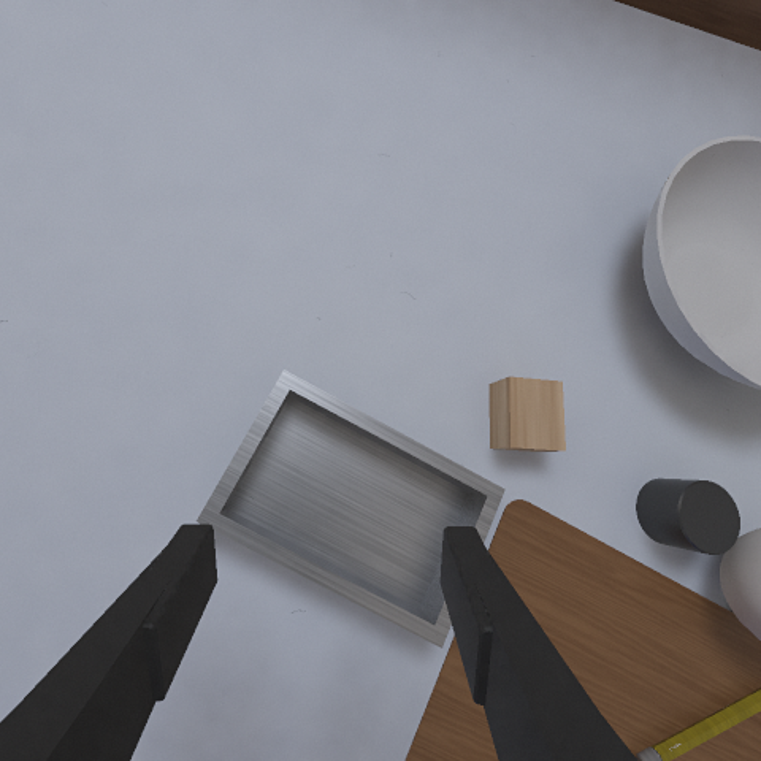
Depth aside, aligning with the block at <527, 414> needs a move of 0.10 m to the right and 0.00 m up.
To touch the surface at <660, 596>, the robot must shift its gripper 0.18 m to the right, 0.10 m down and 0.11 m forward.
The side of the gripper that the cylinder at <688, 514> is on is the right.
The distance separating the tray at <349, 504> from the fingertips is 0.11 m.
The lateral offset of the bowl at <758, 267> from the gripper fingertips is 0.29 m to the right.
For a straight-on approach to the pencil at <711, 725>, shift the end effector 0.20 m to the right and 0.16 m down.
The alignment correction needed for the surface at <59, 70> in the end effector's frame is 0.17 m to the left and 0.19 m up.
Measured from the camera, the block at <527, 414> is 0.22 m away.
